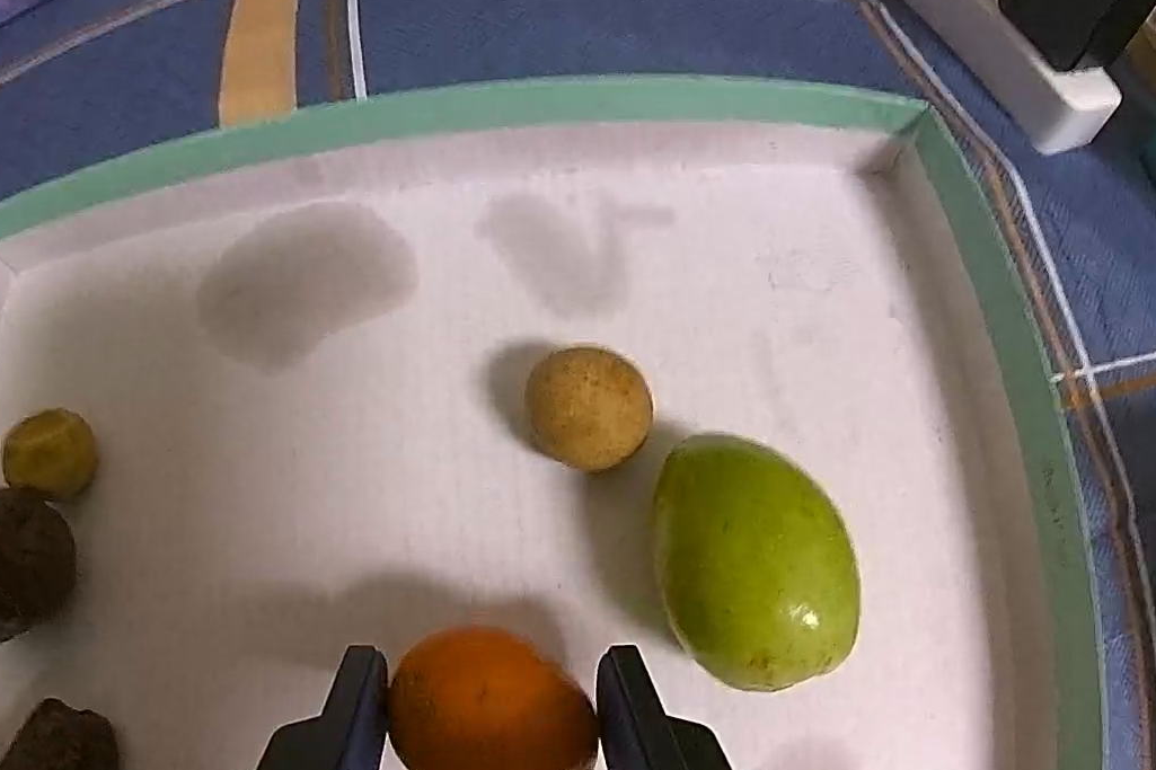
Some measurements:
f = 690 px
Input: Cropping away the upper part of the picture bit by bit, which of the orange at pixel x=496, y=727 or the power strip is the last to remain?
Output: The orange
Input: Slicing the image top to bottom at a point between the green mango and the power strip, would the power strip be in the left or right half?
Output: Right
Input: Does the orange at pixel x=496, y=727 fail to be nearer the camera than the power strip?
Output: No
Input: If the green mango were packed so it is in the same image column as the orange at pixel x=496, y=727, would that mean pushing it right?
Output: No
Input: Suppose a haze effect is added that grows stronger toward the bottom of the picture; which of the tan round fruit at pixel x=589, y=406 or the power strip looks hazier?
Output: The tan round fruit
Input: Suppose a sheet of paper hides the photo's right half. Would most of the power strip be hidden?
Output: Yes
